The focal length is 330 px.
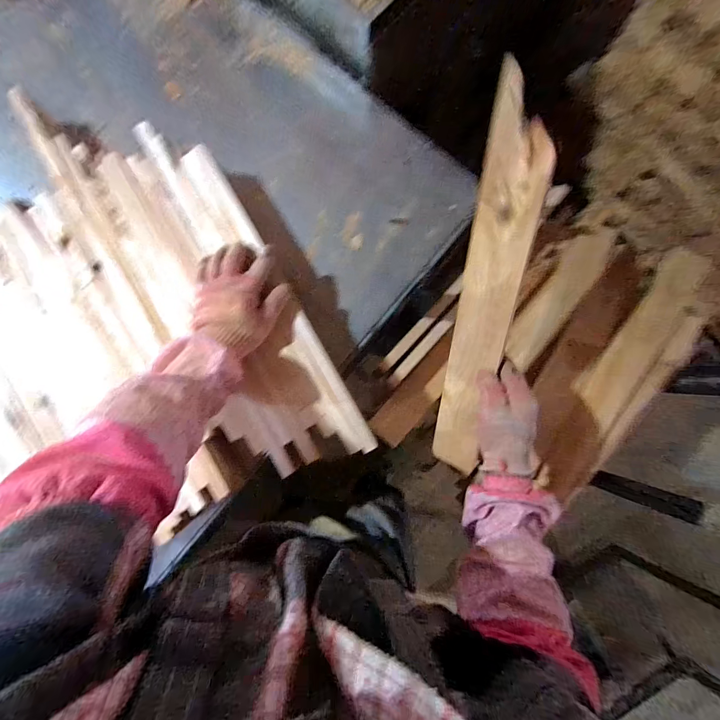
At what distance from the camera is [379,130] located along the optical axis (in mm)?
568

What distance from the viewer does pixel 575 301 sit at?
2.081 feet

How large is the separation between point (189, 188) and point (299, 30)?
372mm

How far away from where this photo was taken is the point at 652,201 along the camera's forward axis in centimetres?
91.9

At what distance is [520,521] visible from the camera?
0.365 metres

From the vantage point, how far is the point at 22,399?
457 mm

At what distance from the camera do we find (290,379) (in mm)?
463

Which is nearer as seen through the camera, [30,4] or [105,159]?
[105,159]

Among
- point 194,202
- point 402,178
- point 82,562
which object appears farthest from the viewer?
point 402,178

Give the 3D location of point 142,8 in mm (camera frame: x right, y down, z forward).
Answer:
(-389, -629, 592)

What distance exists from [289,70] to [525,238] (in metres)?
0.527

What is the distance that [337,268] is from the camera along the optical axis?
0.546m

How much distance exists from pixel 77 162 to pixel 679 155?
1.261 metres

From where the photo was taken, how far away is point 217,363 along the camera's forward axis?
1.216ft

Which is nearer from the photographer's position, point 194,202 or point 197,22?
point 194,202

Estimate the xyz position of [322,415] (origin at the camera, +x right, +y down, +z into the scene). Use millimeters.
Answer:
(-52, 77, 457)

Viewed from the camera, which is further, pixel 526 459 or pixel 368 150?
pixel 368 150

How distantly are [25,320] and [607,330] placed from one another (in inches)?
37.02

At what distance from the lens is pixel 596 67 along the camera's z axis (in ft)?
2.833

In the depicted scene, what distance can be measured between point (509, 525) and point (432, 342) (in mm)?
317

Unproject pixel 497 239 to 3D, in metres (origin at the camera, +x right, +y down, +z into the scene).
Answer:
(0.162, -0.142, 0.389)

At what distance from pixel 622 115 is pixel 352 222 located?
0.870 m

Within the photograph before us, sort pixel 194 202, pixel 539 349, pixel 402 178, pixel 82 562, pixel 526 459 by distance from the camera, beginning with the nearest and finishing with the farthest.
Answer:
pixel 82 562 → pixel 526 459 → pixel 194 202 → pixel 402 178 → pixel 539 349
